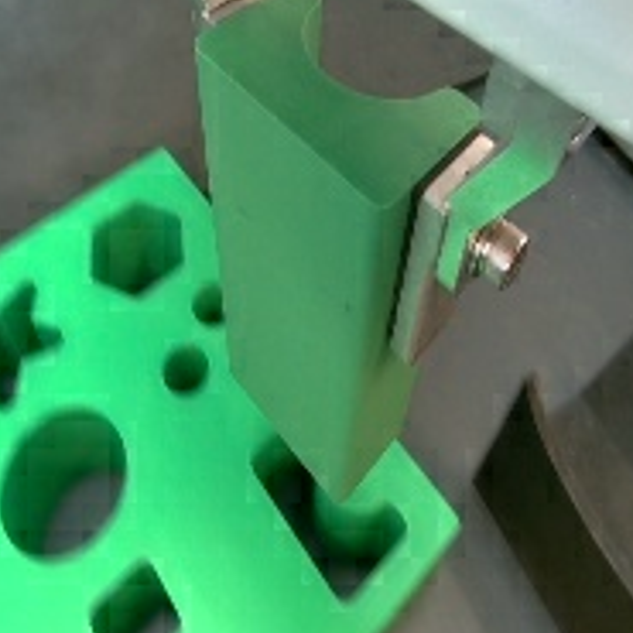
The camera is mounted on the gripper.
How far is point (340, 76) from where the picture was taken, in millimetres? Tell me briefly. Relative to the camera, point (340, 76) sits at a depth of 396 millimetres.
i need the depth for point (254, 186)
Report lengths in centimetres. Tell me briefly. Point (254, 186) has a depth from the camera of 13.3 centimetres.
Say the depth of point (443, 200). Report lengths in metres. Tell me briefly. The depth of point (443, 200) is 0.106 metres.
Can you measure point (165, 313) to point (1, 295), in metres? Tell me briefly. From point (165, 313) to point (1, 295) it is 0.085 metres.
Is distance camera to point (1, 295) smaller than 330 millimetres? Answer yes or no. yes
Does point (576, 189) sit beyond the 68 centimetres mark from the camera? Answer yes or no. no
